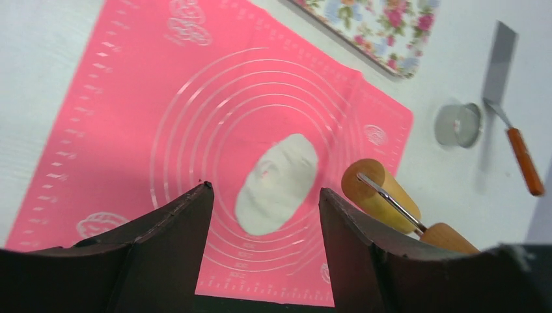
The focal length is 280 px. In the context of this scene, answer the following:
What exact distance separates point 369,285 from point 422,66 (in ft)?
1.402

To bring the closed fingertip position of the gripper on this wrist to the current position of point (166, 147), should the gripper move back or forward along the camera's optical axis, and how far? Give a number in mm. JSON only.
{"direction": "forward", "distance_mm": 116}

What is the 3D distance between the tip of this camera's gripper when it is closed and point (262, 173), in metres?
0.164

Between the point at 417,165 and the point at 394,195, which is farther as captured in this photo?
the point at 417,165

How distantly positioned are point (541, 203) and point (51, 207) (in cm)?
94.8

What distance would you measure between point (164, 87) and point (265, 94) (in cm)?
10.2

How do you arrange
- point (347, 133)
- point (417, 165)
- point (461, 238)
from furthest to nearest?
point (417, 165)
point (347, 133)
point (461, 238)

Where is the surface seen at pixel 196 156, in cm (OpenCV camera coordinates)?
(-7.7, -0.4, 27.9)

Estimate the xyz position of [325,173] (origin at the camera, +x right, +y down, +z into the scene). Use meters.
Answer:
(0.065, 0.017, 0.356)

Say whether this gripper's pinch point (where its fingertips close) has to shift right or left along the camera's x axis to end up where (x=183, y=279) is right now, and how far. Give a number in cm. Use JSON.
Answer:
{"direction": "left", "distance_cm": 2.9}

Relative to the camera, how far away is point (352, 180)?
25.1 centimetres

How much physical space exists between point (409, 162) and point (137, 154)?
374 mm

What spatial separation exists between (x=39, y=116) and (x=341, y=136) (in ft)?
0.999

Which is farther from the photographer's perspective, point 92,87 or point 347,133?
point 347,133

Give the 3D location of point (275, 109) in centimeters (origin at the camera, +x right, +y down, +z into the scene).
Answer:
(0.1, -5.6, 31.2)

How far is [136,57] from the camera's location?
244mm

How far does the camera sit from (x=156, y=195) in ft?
0.875

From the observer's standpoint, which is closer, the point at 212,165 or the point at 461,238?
the point at 461,238

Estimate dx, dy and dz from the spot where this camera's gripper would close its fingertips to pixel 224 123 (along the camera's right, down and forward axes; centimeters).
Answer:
(-4.6, -5.4, 13.8)

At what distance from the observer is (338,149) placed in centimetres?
36.0

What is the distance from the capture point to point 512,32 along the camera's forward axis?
1.676ft

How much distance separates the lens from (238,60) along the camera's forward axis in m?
0.285

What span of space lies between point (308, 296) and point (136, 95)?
315 millimetres

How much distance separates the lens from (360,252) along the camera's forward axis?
77 mm

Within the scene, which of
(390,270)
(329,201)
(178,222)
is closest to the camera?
(390,270)

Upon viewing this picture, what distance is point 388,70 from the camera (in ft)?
1.250

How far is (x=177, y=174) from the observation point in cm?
27.3
